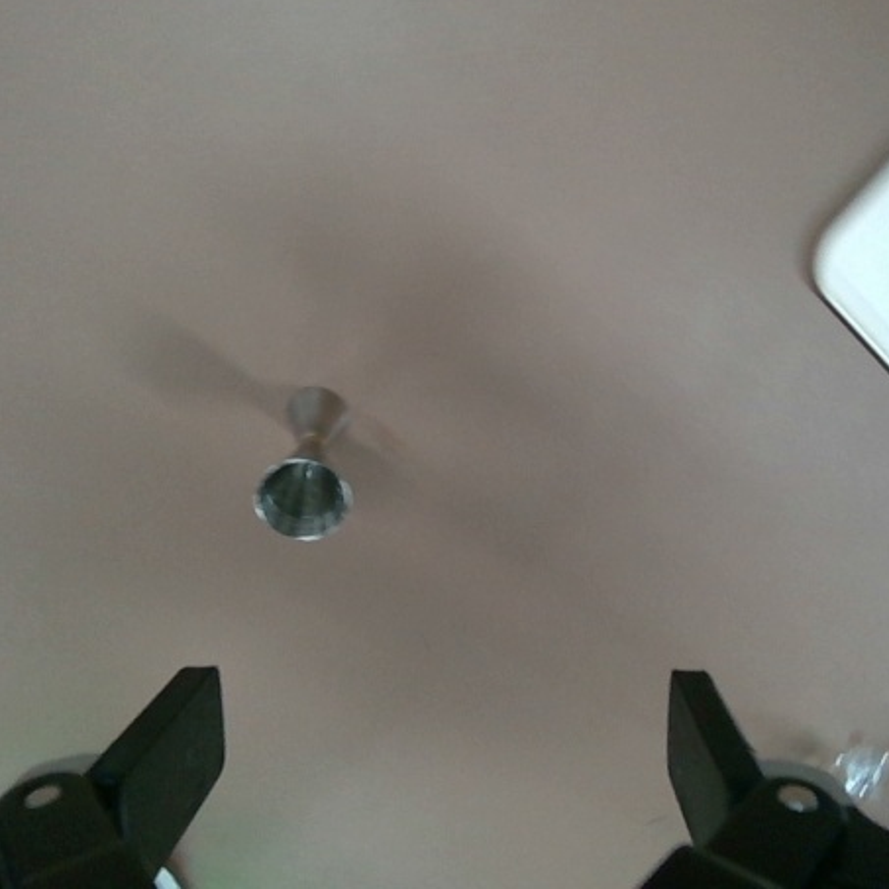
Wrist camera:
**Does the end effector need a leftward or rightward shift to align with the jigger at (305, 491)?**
Left.

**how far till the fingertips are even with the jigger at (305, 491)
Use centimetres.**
23.6 cm.

